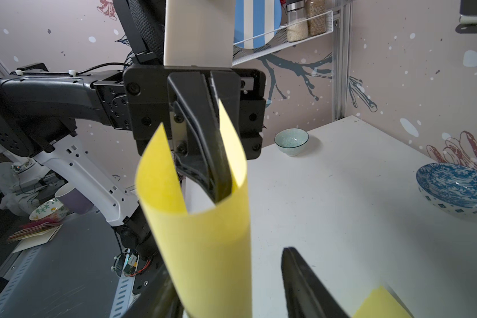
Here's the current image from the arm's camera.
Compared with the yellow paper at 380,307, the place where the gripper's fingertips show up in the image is higher.
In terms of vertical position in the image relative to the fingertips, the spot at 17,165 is further up.
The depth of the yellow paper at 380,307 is 31 cm.
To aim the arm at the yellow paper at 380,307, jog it 23 cm right and 26 cm down.
